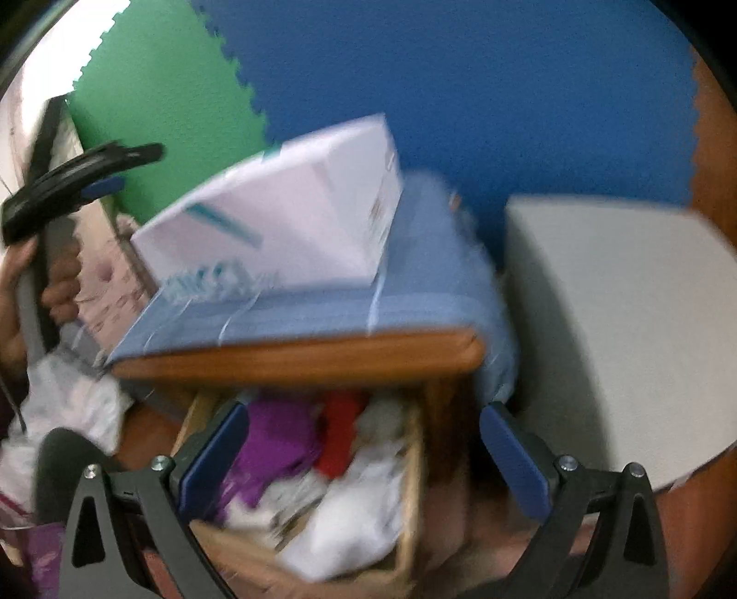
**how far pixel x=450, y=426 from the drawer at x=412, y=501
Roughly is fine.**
About 4 inches apart.

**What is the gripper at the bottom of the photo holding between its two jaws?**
Nothing

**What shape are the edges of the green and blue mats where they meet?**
Jigsaw-like interlocking teeth

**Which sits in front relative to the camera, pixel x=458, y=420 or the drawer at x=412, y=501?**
The nearer one is the drawer at x=412, y=501.

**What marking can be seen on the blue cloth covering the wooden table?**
Thin pale lines

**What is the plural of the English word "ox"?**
Oxen

